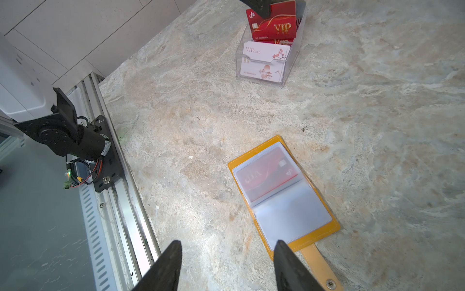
To be aimed dead at the red card, I should move in my camera view up.
From the fingertips, the distance to the card holder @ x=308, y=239 comes to 18.9 cm.
To center on the red card, the arm must translate right.
Projected onto the approach axis, the distance from the fingertips to the credit cards comes to 16.7 cm.
The forward distance from the fingertips along the tool axis to the red card is 30.2 cm.
